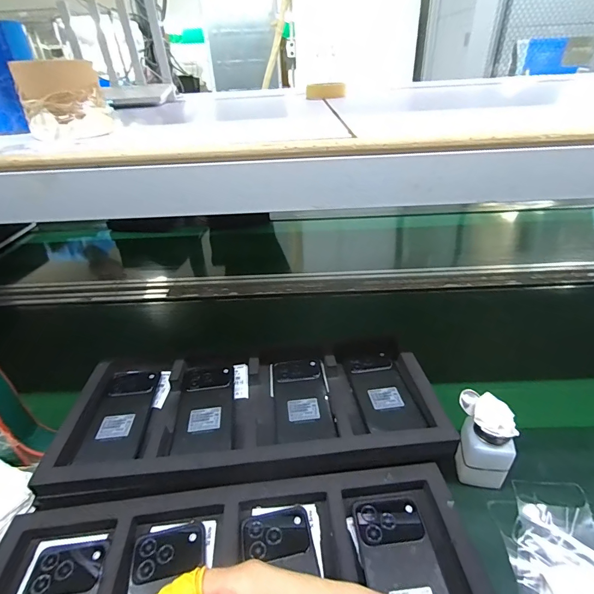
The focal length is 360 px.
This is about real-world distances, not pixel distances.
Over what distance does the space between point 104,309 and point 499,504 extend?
2.922 feet

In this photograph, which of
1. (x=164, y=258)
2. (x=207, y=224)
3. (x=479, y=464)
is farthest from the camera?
(x=164, y=258)

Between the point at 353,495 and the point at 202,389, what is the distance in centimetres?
24.9

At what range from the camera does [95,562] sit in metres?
0.374

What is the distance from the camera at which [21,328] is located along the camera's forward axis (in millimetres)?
907

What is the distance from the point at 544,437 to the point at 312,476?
366 mm

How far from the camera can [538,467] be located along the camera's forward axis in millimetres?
493

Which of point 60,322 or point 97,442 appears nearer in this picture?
point 97,442

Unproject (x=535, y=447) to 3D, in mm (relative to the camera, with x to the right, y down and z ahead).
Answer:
(345, 218, 527)

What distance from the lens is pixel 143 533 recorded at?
15.48 inches

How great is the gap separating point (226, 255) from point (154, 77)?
596 mm

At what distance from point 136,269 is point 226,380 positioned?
43.03 inches

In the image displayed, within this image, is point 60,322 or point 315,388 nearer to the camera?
point 315,388

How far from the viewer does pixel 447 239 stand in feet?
7.287

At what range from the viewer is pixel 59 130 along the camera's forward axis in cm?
40.5

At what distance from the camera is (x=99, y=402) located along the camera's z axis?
1.682 ft

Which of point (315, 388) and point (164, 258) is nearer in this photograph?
point (315, 388)

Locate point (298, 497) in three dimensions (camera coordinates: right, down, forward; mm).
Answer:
(2, 231, 420)

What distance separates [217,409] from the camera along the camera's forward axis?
495 mm

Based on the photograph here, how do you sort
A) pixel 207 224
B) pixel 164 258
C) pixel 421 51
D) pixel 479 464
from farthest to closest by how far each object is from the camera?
pixel 421 51 → pixel 164 258 → pixel 207 224 → pixel 479 464

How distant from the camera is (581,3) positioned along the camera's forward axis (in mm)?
1813

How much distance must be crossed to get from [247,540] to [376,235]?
2.389 m

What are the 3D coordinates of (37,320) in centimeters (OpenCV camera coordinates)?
(-65.8, 5.9, 92.3)
